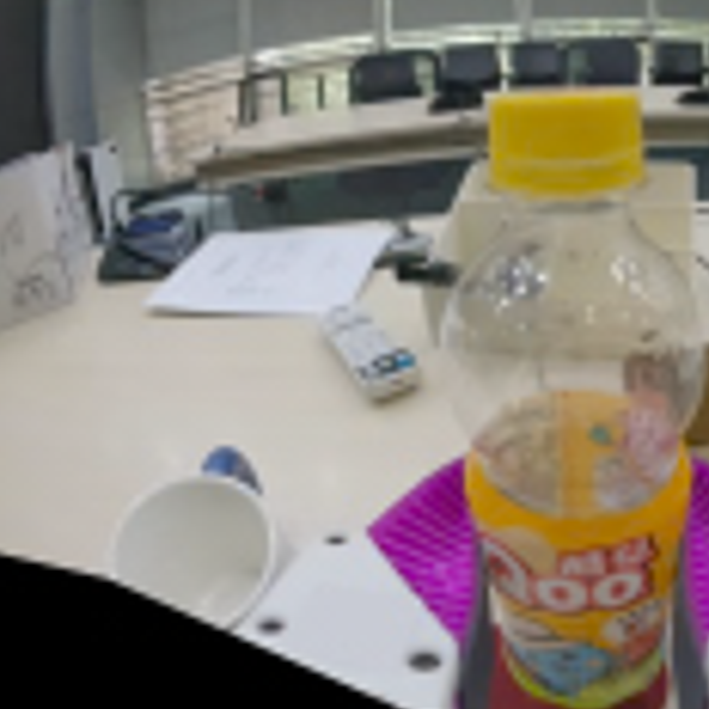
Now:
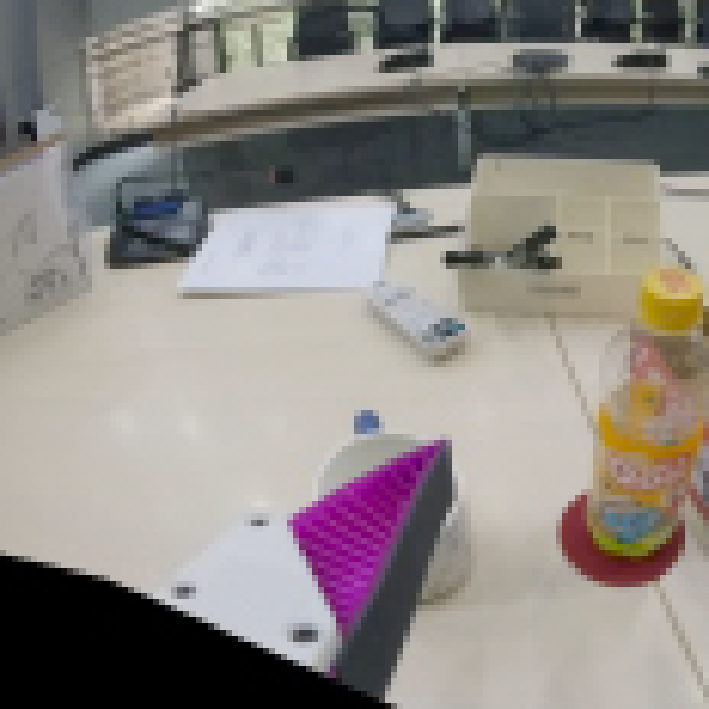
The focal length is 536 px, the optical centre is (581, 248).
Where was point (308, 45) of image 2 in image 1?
[369, 95]
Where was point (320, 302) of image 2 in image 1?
[278, 328]
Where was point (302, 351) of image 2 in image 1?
[238, 379]
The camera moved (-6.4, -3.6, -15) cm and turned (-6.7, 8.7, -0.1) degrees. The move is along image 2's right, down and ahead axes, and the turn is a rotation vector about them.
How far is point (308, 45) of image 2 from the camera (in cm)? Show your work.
Same point in image 1: (369, 95)
Lens distortion: too large to triangulate
Estimated depth ~ 387.2 cm
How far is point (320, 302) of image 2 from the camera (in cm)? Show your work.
Same point in image 1: (278, 328)
Lens distortion: too large to triangulate
Estimated depth ~ 57.1 cm
